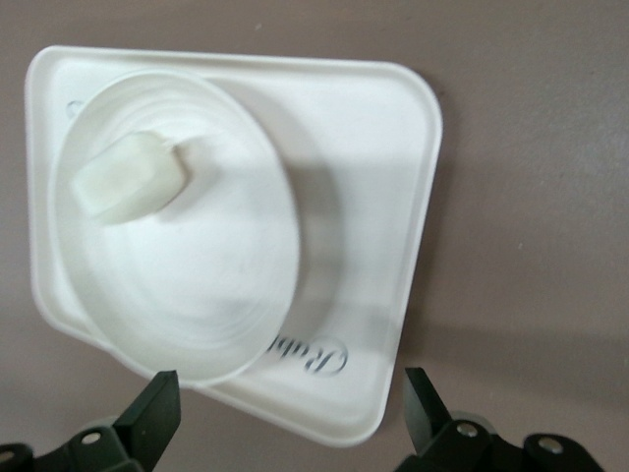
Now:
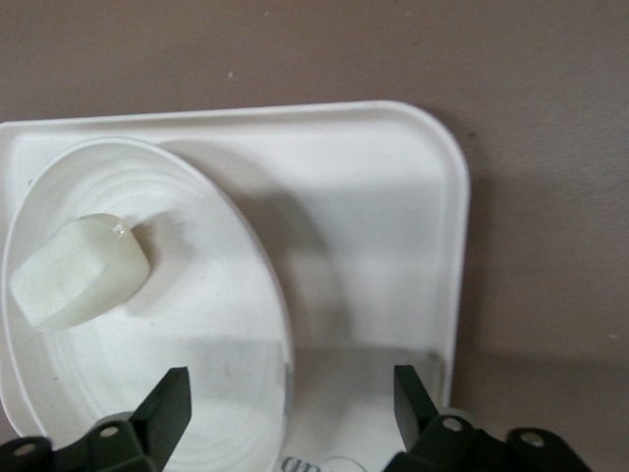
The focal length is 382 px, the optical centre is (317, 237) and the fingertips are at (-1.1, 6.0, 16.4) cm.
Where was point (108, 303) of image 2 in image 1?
[151, 205]
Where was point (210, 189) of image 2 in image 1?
[247, 122]
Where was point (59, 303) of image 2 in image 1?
[115, 199]
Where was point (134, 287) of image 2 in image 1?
[172, 195]
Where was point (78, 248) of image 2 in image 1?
[135, 155]
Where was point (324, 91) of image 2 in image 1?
[338, 50]
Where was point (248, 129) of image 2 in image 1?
[273, 74]
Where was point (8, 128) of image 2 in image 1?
[55, 52]
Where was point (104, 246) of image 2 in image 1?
[156, 156]
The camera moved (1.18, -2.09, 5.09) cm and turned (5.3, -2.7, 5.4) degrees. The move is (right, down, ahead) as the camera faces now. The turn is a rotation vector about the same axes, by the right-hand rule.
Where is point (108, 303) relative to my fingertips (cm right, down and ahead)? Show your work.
Match in image 1: (151, 205)
Lens distortion: small
Corrected for the turn = (151, 205) rotated by (-5.3, 2.7, -5.4) degrees = (172, 255)
Shift in x = 172 - 108 = 64 px
Pixels from centre = 172 - 317 = -145 px
Depth = (focal length × move right - pixels from centre × move ahead) / shift = (382 × 1.18 - (-145) × 5.09) / 64 = (450.76 - (-738.05)) / 64 = 1188.81 / 64 = 18.6 cm
Right of the camera = (x - centre x) × depth / focal length = (108 - 317) × 18.6 / 382 = -10.2 cm
Down from the camera = (y - centre y) × depth / focal length = (303 - 237) × 18.6 / 382 = 3.2 cm
From the fingertips = (right, down, depth) - fingertips = (-10.2, 3.2, 18.6) - (-1.1, 6.0, 16.4) = (-9.1, -2.8, 2.2) cm
Would closing now pinch that exact spot? no
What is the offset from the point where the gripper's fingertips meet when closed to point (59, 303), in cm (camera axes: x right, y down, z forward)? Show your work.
Match in image 1: (115, 199)
Lens distortion: small
Corrected for the turn = (115, 199) rotated by (-5.3, 2.7, -5.4) degrees = (137, 253)
Shift in x = 137 - 59 = 78 px
Pixels from centre = 137 - 317 = -180 px
Depth = (focal length × move right - pixels from centre × move ahead) / shift = (382 × 1.18 - (-180) × 5.09) / 78 = (450.76 - (-916.2)) / 78 = 1366.96 / 78 = 17.5 cm
Right of the camera = (x - centre x) × depth / focal length = (59 - 317) × 17.5 / 382 = -11.8 cm
Down from the camera = (y - centre y) × depth / focal length = (303 - 237) × 17.5 / 382 = 3.0 cm
From the fingertips = (right, down, depth) - fingertips = (-11.8, 3.0, 17.5) - (-1.1, 6.0, 16.4) = (-10.7, -3.0, 1.1) cm
Would closing now pinch that exact spot? no
